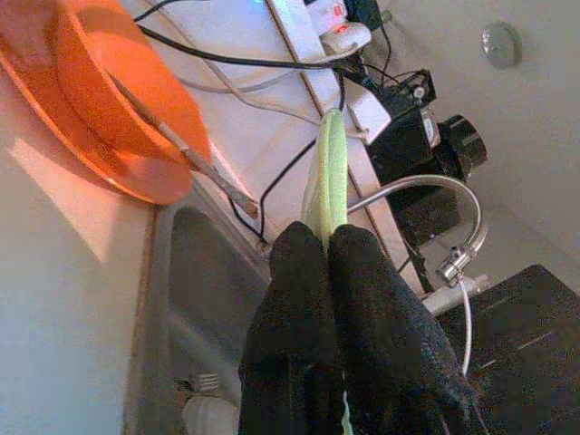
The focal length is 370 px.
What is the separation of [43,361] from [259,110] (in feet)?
1.444

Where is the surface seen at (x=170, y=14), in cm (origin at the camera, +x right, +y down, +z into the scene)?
(-13.9, -23.2, 41.9)

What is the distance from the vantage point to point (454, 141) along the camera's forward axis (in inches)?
30.71

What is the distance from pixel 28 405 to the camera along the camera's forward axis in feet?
0.455

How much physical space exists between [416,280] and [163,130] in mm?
581

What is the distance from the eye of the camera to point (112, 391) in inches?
7.20

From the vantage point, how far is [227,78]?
0.484m

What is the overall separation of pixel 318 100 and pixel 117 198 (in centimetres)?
32.4

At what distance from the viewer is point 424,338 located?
0.060 metres

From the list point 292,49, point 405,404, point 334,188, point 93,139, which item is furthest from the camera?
point 292,49

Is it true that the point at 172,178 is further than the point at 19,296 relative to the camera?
Yes

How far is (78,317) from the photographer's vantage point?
0.182 meters

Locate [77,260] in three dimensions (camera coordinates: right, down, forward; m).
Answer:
(-0.117, 0.024, 0.201)

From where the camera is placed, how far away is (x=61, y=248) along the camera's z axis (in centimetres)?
19.3

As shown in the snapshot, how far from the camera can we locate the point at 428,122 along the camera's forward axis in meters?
0.685

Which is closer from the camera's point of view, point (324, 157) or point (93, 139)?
point (324, 157)

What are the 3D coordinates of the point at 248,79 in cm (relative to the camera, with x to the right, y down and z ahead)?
(-5.8, -18.3, 49.0)

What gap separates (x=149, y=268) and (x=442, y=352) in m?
0.250

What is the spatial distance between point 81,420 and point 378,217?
0.518 meters

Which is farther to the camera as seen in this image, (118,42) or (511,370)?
(511,370)

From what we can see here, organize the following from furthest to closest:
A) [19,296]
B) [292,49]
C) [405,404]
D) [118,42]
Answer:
[292,49] > [118,42] > [19,296] > [405,404]

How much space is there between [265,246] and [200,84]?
0.270 meters

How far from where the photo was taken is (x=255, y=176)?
1.981ft
